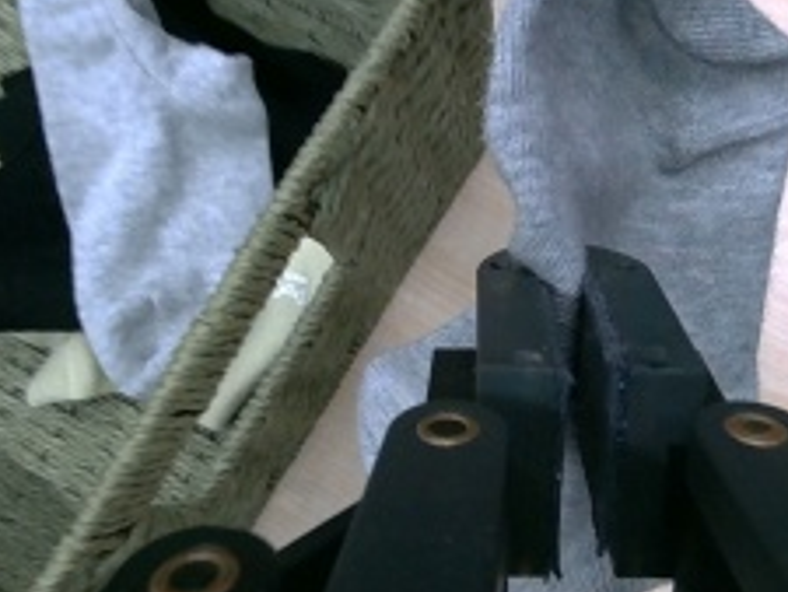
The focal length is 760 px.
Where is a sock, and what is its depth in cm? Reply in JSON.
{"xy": [152, 106], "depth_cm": 25.3}
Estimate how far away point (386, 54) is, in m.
0.178
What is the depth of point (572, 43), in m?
0.119
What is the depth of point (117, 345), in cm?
24.9
